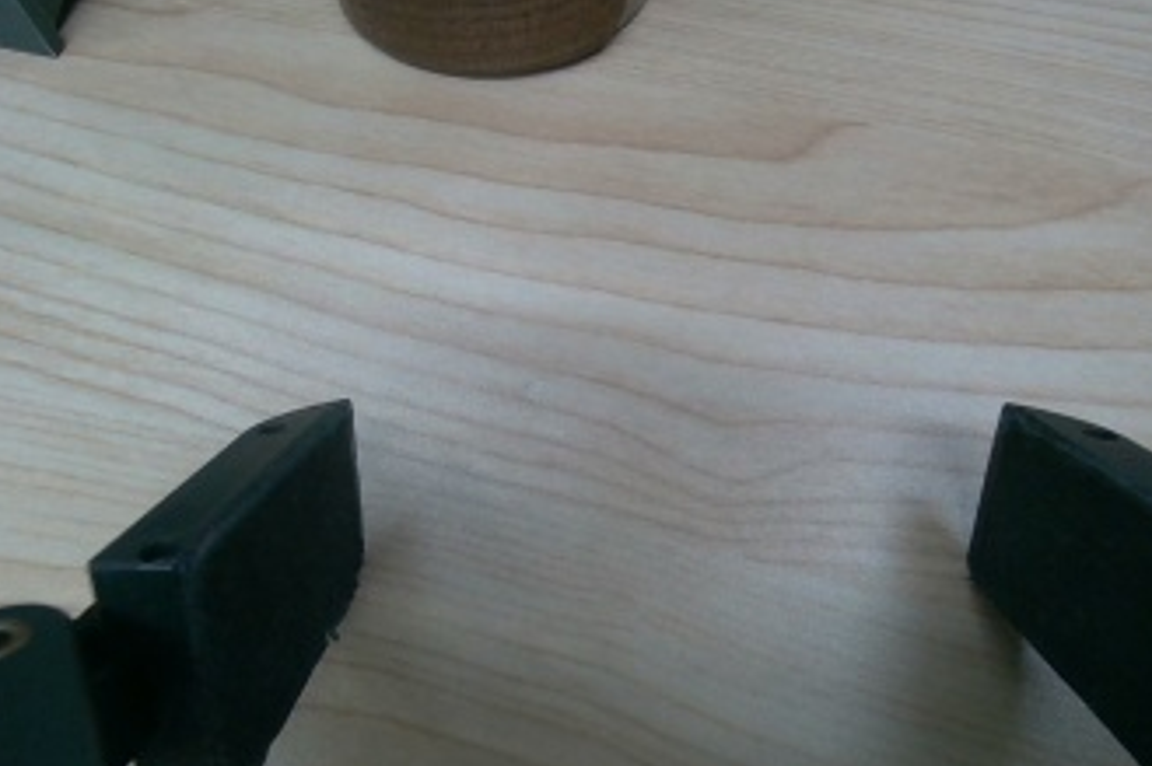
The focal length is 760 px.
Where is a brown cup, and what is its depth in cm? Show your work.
Position in the image: (484, 36)
Edges: (365, 34), (611, 34)
Span in pixels = 611 - 365 = 246 px
Actual span ≈ 4.7 cm
Depth = focal length × actual span / span in pixels = 760 × 4.7 / 246 = 14.5 cm
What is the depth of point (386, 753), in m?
0.091
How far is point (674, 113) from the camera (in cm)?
14.0
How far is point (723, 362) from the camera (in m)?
0.115
